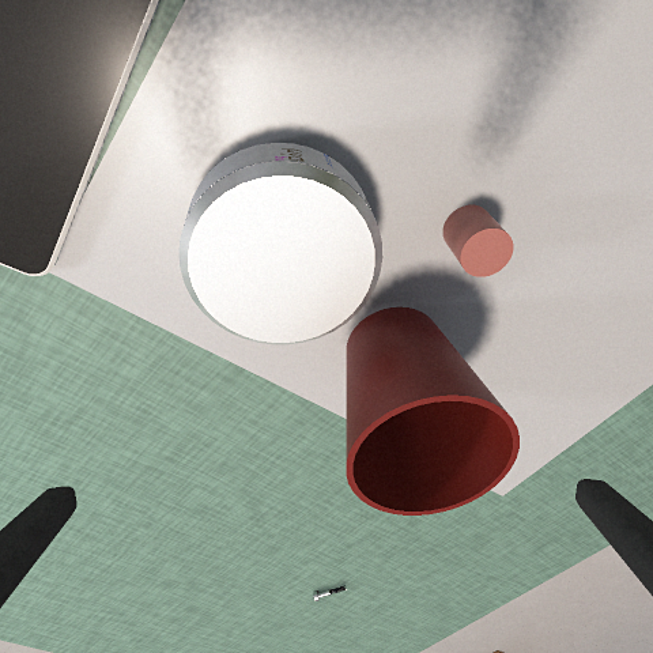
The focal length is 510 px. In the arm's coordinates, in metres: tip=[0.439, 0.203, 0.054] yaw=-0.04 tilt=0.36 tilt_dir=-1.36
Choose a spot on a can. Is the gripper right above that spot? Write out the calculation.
Can: pixel (279, 245)
Going straight down, the gripper lands at: (296, 251)
Offset right in the picture ≈ -0.007 m
Offset up in the picture ≈ 0.003 m
Picture right, in the arm's axes = (cos(yaw), sin(yaw)) = (cos(-0.04), sin(-0.04)) = (0.999, -0.040)
Picture up, in the arm's axes = (-sin(yaw), cos(yaw)) = (0.040, 0.999)
Move = offset right × picture right + offset up × picture up = -0.007 × (0.999, -0.040) + 0.003 × (0.040, 0.999) = (-0.007, 0.003) m
Target = tip + move = (0.439, 0.203) + (-0.007, 0.003) = (0.432, 0.206) m
Length of the move = √((-0.007)² + 0.003²) = 0.008 m
Lined up (within 0.02 m)? 0.008 < 0.02, so yes
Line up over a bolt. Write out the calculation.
Bolt: pixel (328, 592)
Going straight down, the gripper lands at: (296, 251)
Offset right in the picture ≈ 0.015 m
Offset up in the picture ≈ -0.325 m
Picture right, in the arm's axes = (cos(yaw), sin(yaw)) = (cos(-0.04), sin(-0.04)) = (0.999, -0.040)
Picture up, in the arm's axes = (-sin(yaw), cos(yaw)) = (0.040, 0.999)
Move = offset right × picture right + offset up × picture up = 0.015 × (0.999, -0.040) + (-0.325) × (0.040, 0.999) = (0.002, -0.325) m
Target = tip + move = (0.439, 0.203) + (0.002, -0.325) = (0.441, -0.122) m
Length of the move = √(0.002² + (-0.325)²) = 0.325 m
Lined up before the move (within 0.02 m)? 0.325 ≥ 0.02, so no
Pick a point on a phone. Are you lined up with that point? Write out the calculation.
Phone: pixel (4, 117)
Going straight down, the gripper lands at: (296, 251)
Offset right in the picture ≈ -0.107 m
Offset up in the picture ≈ 0.050 m
Picture right, in the arm's axes = (cos(yaw), sin(yaw)) = (cos(-0.04), sin(-0.04)) = (0.999, -0.040)
Picture up, in the arm's axes = (-sin(yaw), cos(yaw)) = (0.040, 0.999)
Move = offset right × picture right + offset up × picture up = -0.107 × (0.999, -0.040) + 0.050 × (0.040, 0.999) = (-0.105, 0.054) m
Target = tip + move = (0.439, 0.203) + (-0.105, 0.054) = (0.334, 0.257) m
Length of the move = √((-0.105)² + 0.054²) = 0.118 m
Lined up (within 0.02 m)? 0.118 ≥ 0.02, so no
